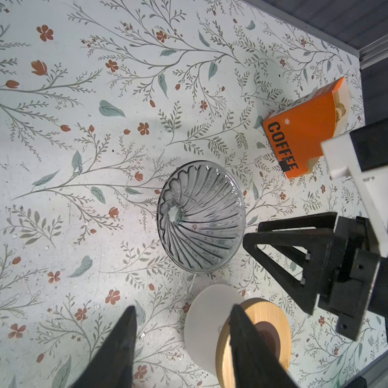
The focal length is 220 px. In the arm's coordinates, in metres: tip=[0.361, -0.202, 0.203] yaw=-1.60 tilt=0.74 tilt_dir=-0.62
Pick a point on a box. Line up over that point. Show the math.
Box: at (305, 131)
Spot straight below the gripper: (108, 259)
Offset right in the image ≈ 0.279 m
Offset up in the image ≈ 0.172 m
Image right, in the arm's axes = (cos(yaw), sin(yaw)) = (cos(-1.60), sin(-1.60)) = (-0.029, -1.000)
Image up, in the arm's axes = (-sin(yaw), cos(yaw)) = (1.000, -0.029)
Move = offset right * image right + offset up * image up = 0.279 * (-0.029, -1.000) + 0.172 * (1.000, -0.029) = (0.164, -0.284) m
Goal = tip + move = (0.361, -0.202) + (0.164, -0.284) = (0.525, -0.486) m
Distance to move = sqrt(0.164^2 + (-0.284)^2) = 0.328 m
Lined up before moving (within 0.02 m)? 0.328 >= 0.02, so no
